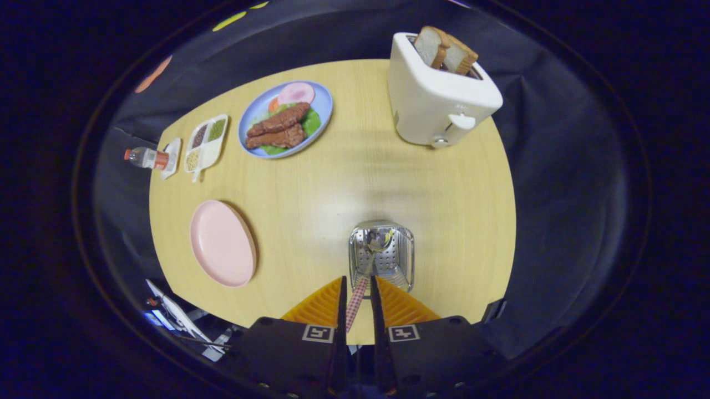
What's the distance from my viewpoint to the pink plate at column 222, row 243 in meters? Just the number.
=> 0.298
Determine the distance from pixel column 446, row 216 to the white toaster at column 432, row 102. [meters] Just the number.
=> 0.217
I want to know how far pixel column 356, row 168 is from the round wooden table at column 344, row 165. [meters] Just the number.
=> 0.023
How much is the distance from pixel column 378, row 243 to pixel column 268, row 302 in meters? Just the number.
=> 0.290
In terms of distance to the camera, which is greater: the white toaster at column 432, row 102 or the round wooden table at column 344, row 165?
=> round wooden table
What's the distance from my viewpoint to pixel column 329, row 97 in meters? Just the number.
=> 0.275
need distance the pink plate at column 222, row 243 to pixel column 329, row 97
[meters] Just the number.
=> 0.413
How far from the camera would you say pixel column 378, row 243 is in meters? Just the number.
=> 0.280
